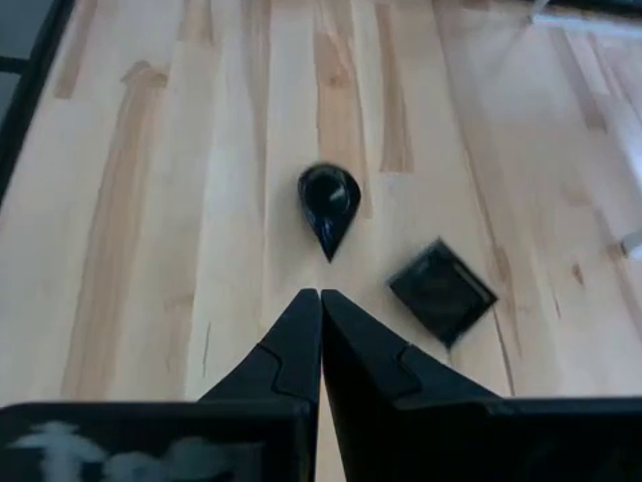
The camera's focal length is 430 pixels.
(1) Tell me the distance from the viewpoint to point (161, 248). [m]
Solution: About 0.301 meters
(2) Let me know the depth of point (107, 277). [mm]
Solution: About 283 millimeters
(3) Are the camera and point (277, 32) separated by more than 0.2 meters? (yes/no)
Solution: Yes
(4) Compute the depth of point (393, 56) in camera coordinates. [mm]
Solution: About 449 millimeters
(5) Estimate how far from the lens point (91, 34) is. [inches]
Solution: About 14.8 inches
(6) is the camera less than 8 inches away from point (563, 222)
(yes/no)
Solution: No
